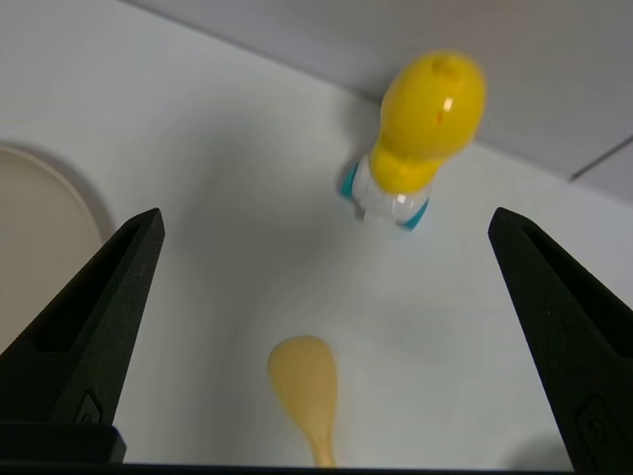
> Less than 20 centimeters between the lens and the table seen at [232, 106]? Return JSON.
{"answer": false}
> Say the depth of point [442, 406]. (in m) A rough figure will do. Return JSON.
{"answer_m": 0.28}
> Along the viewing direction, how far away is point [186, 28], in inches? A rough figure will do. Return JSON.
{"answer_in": 14}
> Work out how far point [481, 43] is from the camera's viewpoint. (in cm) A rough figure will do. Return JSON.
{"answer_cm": 26}
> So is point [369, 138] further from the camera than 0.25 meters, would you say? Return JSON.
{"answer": true}
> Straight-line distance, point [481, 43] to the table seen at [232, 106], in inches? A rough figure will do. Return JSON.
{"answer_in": 7}
